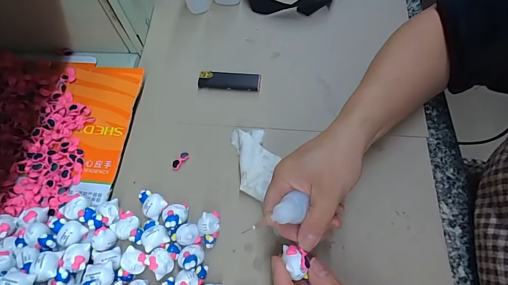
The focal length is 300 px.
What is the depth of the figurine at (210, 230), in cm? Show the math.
Opposite edges: (209, 212), (207, 248)
True size ≈ 3.7 cm
Size in pixels = √((209 - 207)² + (248 - 212)²) = 36 px
Distance = focal length · true size / size in pixels = 300 · 3.7 / 36 = 30.8 cm
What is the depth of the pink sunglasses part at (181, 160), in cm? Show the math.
Opposite edges: (188, 152), (172, 169)
True size ≈ 2.6 cm
Size in pixels = √((188 - 172)² + (169 - 152)²) = 23 px
Distance = focal length · true size / size in pixels = 300 · 2.6 / 23 = 33.9 cm
